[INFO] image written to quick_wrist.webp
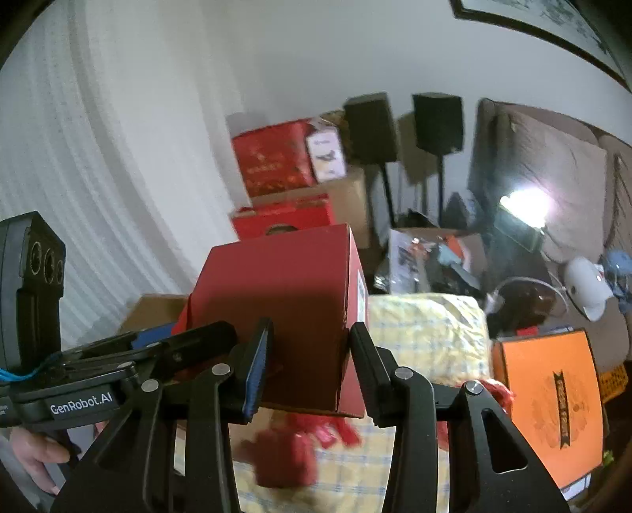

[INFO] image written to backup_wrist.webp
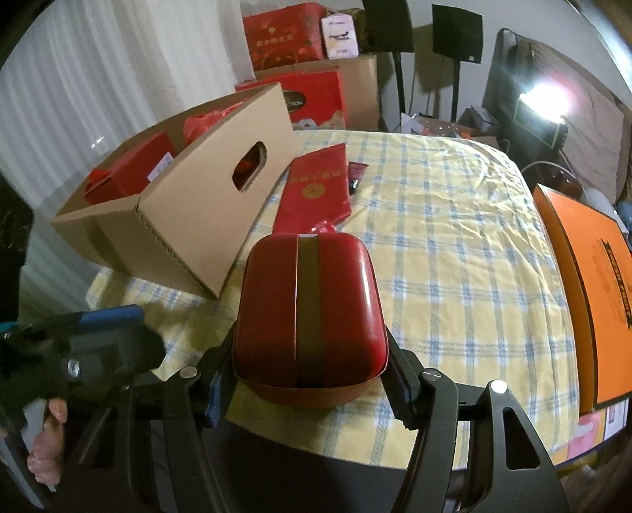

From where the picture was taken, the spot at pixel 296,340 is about 8 centimeters away.
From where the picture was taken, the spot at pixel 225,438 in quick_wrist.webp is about 5 centimeters away.
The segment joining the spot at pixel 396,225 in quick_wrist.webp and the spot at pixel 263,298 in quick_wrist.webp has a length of 97 centimeters.
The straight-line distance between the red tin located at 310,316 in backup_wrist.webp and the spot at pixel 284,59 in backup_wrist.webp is 78 centimeters.
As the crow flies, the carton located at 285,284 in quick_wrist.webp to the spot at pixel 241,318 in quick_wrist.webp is 3 centimeters.
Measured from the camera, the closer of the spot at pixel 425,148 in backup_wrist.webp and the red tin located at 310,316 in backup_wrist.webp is the red tin located at 310,316 in backup_wrist.webp.
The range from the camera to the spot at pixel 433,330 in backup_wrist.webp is 15 centimeters.
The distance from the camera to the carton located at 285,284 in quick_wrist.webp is 14 centimeters.
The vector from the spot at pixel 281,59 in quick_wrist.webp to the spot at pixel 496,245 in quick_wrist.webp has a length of 105 centimeters.
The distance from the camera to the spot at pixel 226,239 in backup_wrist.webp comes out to 20 centimeters.
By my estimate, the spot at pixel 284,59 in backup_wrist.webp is 54 centimeters from the camera.
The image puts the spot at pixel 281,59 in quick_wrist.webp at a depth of 73 centimeters.
